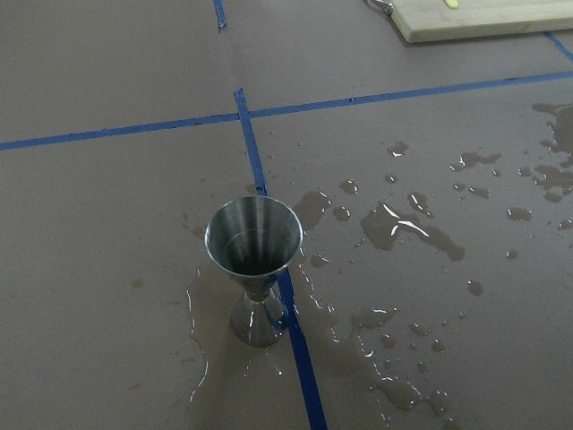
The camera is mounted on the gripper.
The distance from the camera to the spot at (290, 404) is 26.9cm.
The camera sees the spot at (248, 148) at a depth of 39.4cm.
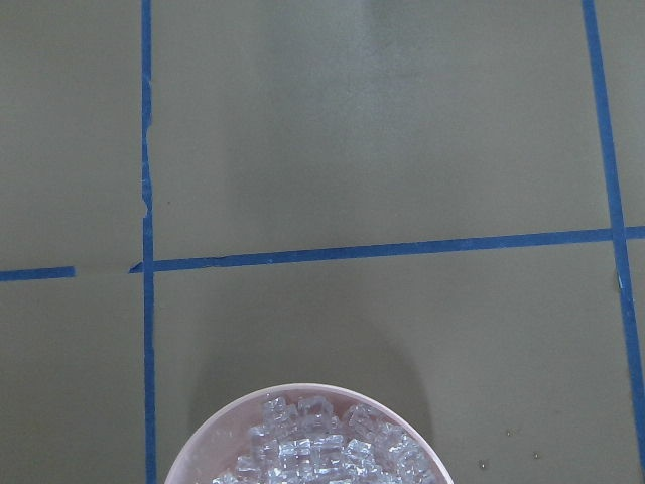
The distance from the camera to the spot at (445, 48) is 41.5cm.
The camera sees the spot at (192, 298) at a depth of 41.9cm.
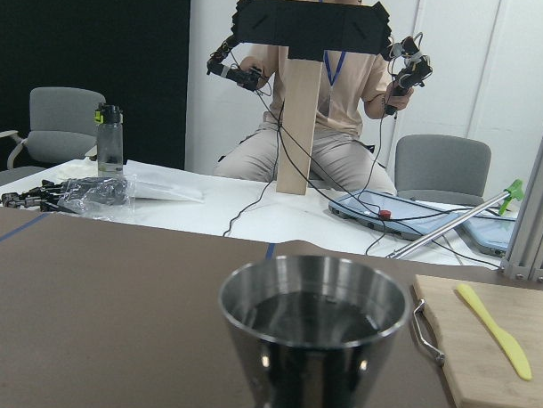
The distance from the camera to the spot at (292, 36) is 115.3cm.
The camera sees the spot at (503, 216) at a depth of 122.4cm.
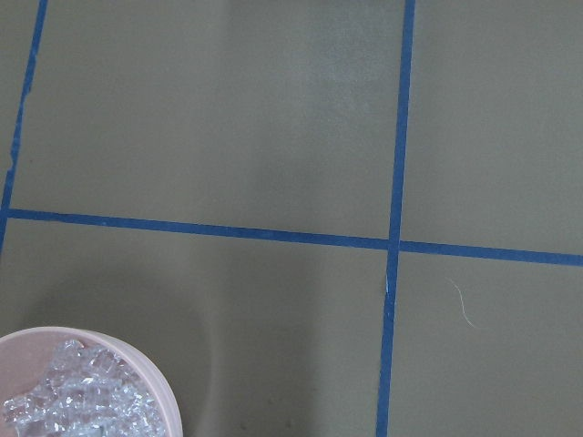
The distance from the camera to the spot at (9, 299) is 43.2cm.
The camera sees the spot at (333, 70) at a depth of 42.9cm.
